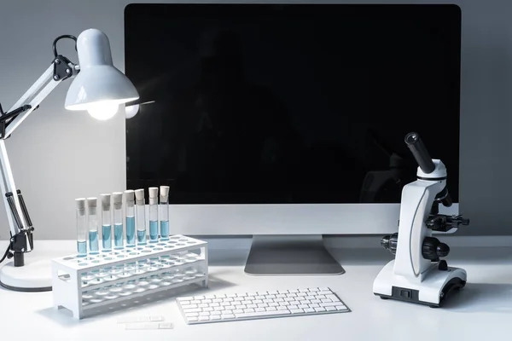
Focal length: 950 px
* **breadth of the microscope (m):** 0.14
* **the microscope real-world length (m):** 0.28
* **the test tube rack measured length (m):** 0.26
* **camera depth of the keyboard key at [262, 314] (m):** 1.49
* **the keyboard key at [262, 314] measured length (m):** 0.08
